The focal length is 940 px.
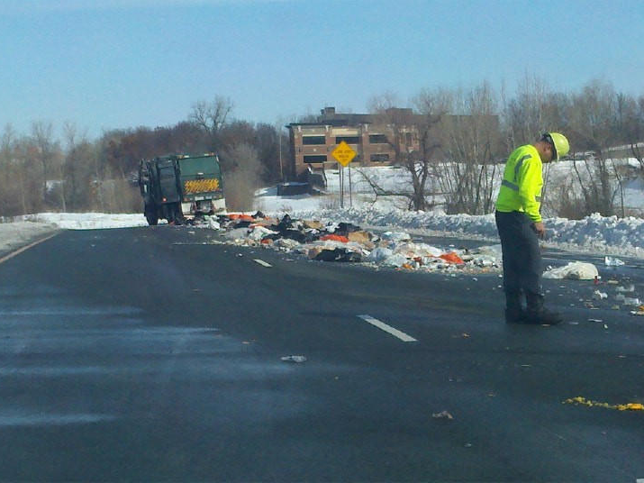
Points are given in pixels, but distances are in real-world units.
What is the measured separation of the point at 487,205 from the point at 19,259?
29.5 m

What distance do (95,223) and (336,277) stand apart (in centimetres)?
5240

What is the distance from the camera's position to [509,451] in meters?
5.22

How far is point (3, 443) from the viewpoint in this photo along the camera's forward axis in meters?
5.54

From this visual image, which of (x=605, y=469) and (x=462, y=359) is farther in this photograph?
(x=462, y=359)

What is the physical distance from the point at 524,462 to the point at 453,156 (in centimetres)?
4610

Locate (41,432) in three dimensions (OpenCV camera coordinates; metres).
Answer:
(-1.71, 1.16, 5.78)

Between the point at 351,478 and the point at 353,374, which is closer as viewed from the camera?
the point at 351,478

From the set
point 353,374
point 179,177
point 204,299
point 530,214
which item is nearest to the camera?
point 353,374

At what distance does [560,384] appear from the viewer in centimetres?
698

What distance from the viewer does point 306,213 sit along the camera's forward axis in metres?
53.8

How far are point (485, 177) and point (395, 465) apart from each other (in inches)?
1752

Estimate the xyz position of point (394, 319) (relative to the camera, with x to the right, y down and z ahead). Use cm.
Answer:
(82, 89, 1071)

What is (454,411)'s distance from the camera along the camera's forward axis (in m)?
6.17

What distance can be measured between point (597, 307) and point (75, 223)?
60.2 metres

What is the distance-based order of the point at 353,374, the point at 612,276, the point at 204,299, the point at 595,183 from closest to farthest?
the point at 353,374 < the point at 204,299 < the point at 612,276 < the point at 595,183

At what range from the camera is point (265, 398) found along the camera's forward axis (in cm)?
660

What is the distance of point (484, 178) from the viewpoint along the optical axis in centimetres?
4867

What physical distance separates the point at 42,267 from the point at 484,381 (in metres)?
14.5

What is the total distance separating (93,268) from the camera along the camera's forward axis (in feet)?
61.2

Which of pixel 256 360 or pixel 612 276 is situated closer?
pixel 256 360

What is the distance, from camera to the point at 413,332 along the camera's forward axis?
971 cm

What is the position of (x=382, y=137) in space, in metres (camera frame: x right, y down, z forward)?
(3.94, -6.79, 61.25)
